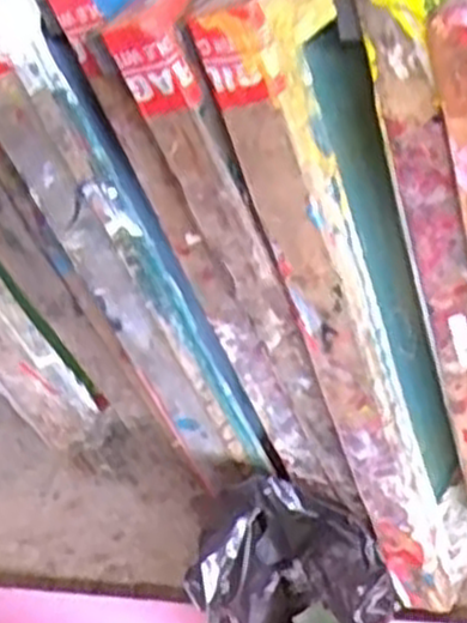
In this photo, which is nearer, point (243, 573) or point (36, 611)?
point (243, 573)

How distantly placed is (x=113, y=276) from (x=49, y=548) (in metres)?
0.28

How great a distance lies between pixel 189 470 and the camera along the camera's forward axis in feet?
2.61

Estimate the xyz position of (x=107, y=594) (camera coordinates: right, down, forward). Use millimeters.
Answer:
(-97, 217, 708)

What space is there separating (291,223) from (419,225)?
91 millimetres

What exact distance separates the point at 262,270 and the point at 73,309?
0.726ft

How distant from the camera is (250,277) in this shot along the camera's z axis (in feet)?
1.93

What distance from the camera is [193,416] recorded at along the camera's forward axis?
2.177ft

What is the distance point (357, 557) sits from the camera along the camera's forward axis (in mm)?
611

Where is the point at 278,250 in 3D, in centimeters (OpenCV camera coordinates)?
(2.7, -3.4, 55.8)

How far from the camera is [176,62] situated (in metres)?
0.51

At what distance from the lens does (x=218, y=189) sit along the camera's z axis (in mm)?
552

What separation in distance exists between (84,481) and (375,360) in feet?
1.08

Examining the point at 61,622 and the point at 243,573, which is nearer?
the point at 243,573

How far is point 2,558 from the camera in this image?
2.499 feet

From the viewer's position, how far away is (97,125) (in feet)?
1.93

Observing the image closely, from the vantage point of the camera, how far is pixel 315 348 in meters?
0.59

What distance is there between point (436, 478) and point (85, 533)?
294 mm

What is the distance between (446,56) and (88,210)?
22.5cm

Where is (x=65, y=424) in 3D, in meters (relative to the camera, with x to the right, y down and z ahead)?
(-0.138, 0.094, 0.780)
